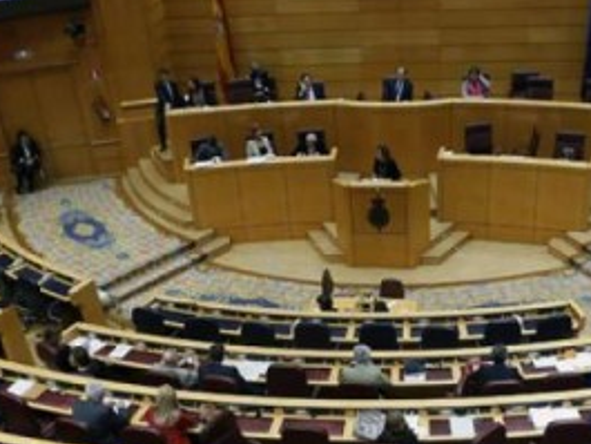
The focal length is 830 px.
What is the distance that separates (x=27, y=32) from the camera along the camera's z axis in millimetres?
17215

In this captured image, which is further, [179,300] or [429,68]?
[429,68]

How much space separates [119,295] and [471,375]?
7091 mm

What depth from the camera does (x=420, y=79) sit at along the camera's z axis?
17.8 meters

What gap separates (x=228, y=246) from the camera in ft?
49.8

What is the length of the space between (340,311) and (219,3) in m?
8.44

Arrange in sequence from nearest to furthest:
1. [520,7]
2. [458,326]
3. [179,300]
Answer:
[458,326], [179,300], [520,7]

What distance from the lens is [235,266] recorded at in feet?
47.8

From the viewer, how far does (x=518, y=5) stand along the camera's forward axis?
661 inches

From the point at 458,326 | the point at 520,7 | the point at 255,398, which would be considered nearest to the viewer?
the point at 255,398

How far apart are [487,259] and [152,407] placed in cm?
727

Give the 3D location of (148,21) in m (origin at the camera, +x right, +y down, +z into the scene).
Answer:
(-2.84, -3.92, 17.12)

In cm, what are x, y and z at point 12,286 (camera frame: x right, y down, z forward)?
(-417, 98, 1285)

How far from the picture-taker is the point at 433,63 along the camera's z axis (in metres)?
17.6

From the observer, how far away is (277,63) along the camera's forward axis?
59.7 feet

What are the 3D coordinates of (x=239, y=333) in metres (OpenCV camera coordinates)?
(-0.69, 1.43, 10.70)

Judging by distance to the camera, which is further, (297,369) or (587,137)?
(587,137)

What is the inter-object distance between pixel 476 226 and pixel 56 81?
355 inches

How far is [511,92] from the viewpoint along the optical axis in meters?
15.9

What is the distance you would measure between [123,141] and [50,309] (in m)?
6.04

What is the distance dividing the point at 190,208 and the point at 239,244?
110 centimetres

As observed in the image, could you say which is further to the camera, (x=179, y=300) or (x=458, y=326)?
(x=179, y=300)

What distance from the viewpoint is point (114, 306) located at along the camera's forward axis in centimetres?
1363
